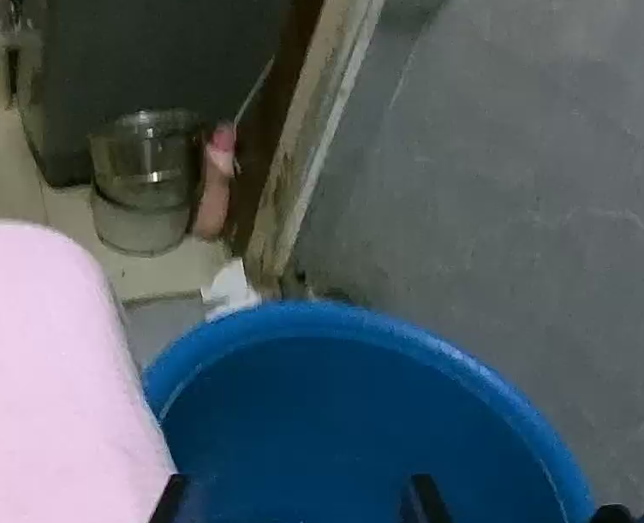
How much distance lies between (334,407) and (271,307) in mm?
90

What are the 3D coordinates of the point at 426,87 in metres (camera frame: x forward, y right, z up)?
(0.771, 0.160, 0.272)

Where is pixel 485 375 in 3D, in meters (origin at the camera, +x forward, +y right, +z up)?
(0.331, 0.110, -0.073)

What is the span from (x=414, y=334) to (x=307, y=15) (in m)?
0.610

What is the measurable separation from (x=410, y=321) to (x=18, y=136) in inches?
42.49

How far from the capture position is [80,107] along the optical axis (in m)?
0.939

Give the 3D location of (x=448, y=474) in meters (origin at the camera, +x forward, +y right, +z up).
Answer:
(0.338, 0.090, -0.146)

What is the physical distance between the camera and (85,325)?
0.164 m

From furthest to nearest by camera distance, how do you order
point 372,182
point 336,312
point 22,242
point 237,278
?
point 237,278, point 372,182, point 336,312, point 22,242

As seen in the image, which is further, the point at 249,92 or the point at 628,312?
the point at 249,92

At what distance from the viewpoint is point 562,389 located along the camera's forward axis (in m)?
0.604

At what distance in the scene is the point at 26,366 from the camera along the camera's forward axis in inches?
5.60

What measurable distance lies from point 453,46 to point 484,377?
1.853ft

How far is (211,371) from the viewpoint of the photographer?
0.277 metres

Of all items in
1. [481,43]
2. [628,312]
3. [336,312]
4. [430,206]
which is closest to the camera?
[336,312]

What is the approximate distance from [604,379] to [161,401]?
52.9 cm

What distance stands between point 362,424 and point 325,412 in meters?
0.029

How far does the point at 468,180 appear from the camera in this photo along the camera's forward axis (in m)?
0.721

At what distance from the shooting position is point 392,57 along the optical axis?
0.778 metres

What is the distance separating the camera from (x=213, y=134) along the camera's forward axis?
37.65 inches

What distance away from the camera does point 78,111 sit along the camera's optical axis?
0.943m

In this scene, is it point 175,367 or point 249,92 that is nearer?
point 175,367

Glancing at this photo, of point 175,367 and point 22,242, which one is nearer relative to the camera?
point 22,242
